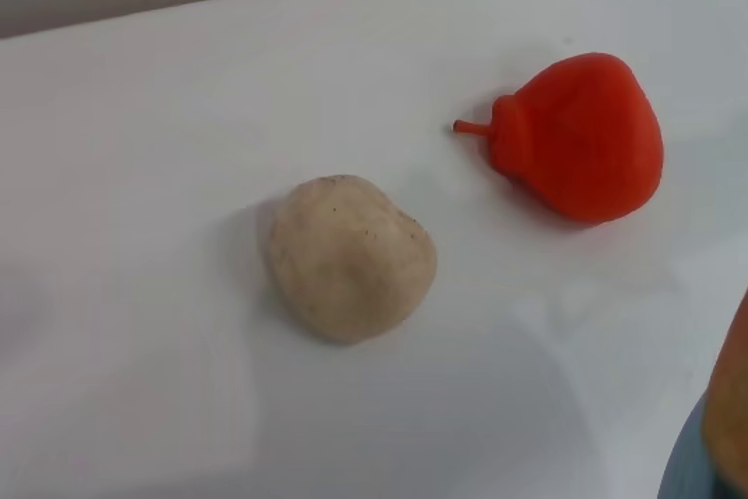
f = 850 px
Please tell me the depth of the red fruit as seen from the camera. 39.4 cm
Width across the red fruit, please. 7.5 cm
